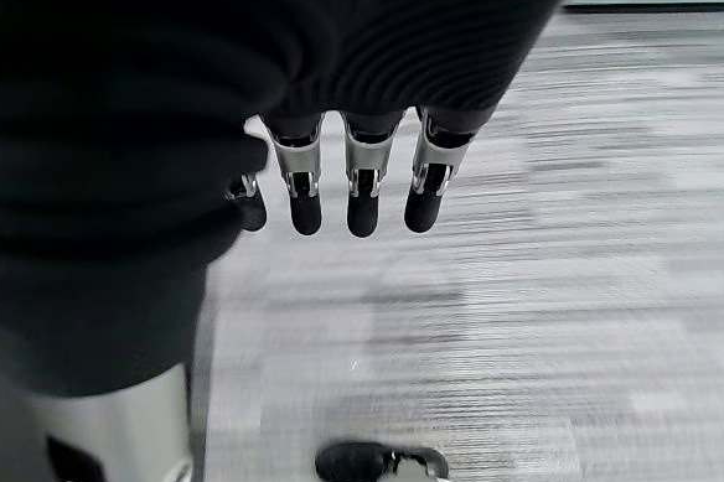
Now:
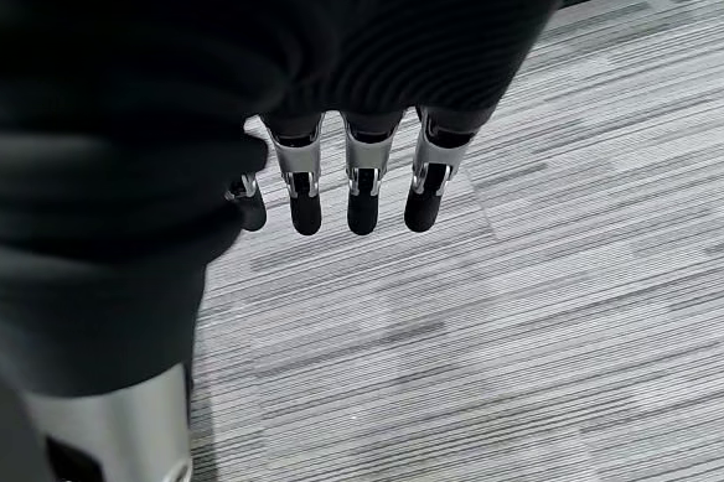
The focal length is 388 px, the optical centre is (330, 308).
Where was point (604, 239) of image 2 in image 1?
[643, 250]
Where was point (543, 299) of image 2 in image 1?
[567, 292]
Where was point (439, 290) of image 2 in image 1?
[465, 262]
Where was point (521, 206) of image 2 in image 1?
[571, 198]
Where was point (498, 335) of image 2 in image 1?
[514, 317]
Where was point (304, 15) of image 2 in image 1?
on the gripper
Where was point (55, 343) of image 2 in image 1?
on the gripper
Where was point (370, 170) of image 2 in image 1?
on the gripper
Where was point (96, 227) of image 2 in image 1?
on the gripper
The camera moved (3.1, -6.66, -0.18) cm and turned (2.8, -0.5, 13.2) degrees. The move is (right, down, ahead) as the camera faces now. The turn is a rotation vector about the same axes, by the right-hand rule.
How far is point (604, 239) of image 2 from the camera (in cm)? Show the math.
Same point in image 1: (643, 250)
Lens distortion: small
Corrected for the turn = (643, 250) rotated by (-2.8, 0.5, -13.2) degrees = (626, 199)
Shift in y = 199 - 239 = -40 px
Pixels from centre = 199 - 308 = -109 px
Depth = (focal length * move down - pixels from centre * move ahead) / shift = (388 * (-6.66) - (-109) * (-0.18)) / (-40) = (-2584.08 - 19.62) / (-40) = -2603.7 / (-40) = 65.1 cm
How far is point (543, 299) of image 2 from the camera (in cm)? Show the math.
Same point in image 1: (567, 292)
Lens distortion: small
Corrected for the turn = (567, 292) rotated by (-2.8, 0.5, -13.2) degrees = (563, 257)
Shift in y = 257 - 299 = -42 px
Pixels from centre = 257 - 308 = -51 px
Depth = (focal length * move down - pixels from centre * move ahead) / shift = (388 * (-6.66) - (-51) * (-0.18)) / (-42) = (-2584.08 - 9.18) / (-42) = -2593.26 / (-42) = 61.7 cm
